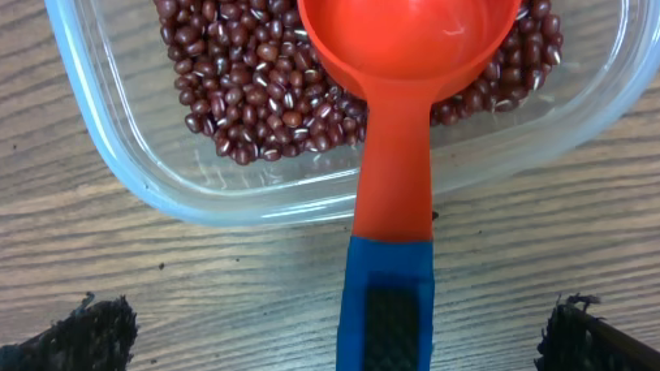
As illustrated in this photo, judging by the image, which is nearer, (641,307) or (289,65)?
(289,65)

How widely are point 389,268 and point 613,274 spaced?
0.137 m

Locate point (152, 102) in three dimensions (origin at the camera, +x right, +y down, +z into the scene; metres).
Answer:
(-0.080, -0.038, 0.192)

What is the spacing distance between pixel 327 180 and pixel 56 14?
0.109 metres

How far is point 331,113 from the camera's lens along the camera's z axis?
162 millimetres

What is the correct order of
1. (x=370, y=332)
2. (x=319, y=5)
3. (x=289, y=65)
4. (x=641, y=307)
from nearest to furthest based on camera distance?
(x=370, y=332) < (x=319, y=5) < (x=289, y=65) < (x=641, y=307)

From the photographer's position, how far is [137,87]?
191 millimetres

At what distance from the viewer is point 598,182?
176 millimetres

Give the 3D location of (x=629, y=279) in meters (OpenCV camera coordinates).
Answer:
(0.132, 0.041, 0.182)

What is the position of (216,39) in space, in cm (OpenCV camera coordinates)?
(-4.1, -5.3, 15.3)

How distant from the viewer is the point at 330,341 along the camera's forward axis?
0.205 m

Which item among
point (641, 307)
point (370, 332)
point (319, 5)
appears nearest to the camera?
point (370, 332)

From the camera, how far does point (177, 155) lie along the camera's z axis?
194 millimetres

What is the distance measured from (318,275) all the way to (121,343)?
0.113 metres

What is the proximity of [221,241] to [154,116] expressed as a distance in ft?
0.213

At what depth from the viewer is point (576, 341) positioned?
0.274 feet

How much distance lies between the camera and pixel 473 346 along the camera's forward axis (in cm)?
19.7

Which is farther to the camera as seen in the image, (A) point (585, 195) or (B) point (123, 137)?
(A) point (585, 195)

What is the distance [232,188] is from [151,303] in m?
0.075

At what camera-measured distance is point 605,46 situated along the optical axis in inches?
6.51

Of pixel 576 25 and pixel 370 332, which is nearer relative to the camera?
pixel 370 332

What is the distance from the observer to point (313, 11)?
0.126 m
